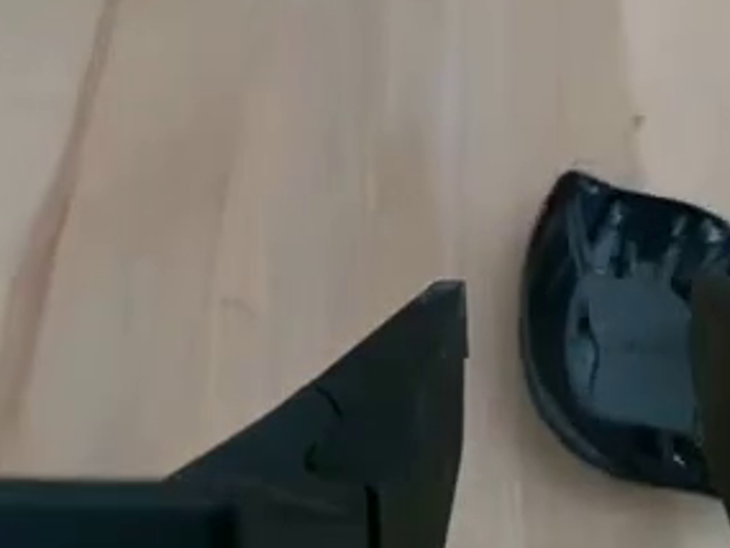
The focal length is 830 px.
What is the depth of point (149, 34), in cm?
28.6
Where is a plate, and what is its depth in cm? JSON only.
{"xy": [641, 331], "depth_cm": 23.7}
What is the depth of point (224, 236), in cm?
25.6
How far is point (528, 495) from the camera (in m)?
0.237
